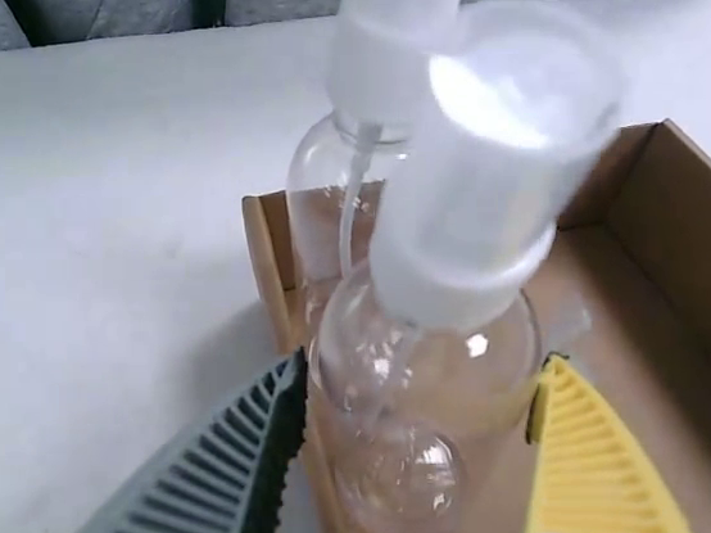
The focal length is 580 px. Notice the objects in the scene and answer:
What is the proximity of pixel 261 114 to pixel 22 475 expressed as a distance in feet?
0.72

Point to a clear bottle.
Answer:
[425, 344]

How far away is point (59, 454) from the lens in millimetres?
209

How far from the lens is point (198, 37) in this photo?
0.39 m

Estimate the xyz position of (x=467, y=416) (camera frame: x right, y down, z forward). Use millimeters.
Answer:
(22, 29, 112)

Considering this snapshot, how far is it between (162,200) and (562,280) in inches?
7.73

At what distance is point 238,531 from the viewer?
84 mm

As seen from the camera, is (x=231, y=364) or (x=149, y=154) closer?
(x=231, y=364)

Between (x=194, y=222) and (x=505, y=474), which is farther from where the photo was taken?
(x=194, y=222)

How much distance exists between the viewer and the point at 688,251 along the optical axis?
22.9 centimetres

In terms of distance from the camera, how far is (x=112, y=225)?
0.924ft

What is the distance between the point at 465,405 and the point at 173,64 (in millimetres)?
330

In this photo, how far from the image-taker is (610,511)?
86 mm

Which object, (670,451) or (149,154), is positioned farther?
(149,154)

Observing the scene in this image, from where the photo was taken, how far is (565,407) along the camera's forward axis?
0.11 meters

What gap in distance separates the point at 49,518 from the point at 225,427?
0.436 feet

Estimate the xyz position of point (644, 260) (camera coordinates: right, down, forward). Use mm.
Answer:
(126, -3, 254)

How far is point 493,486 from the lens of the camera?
0.644ft
